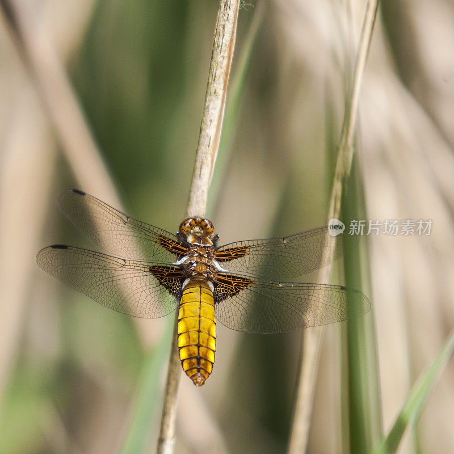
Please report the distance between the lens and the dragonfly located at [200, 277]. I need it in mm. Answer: 94
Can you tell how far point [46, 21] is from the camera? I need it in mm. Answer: 111
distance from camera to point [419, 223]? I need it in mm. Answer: 114
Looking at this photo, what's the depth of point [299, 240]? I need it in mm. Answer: 97
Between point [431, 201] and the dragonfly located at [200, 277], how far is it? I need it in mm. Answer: 64
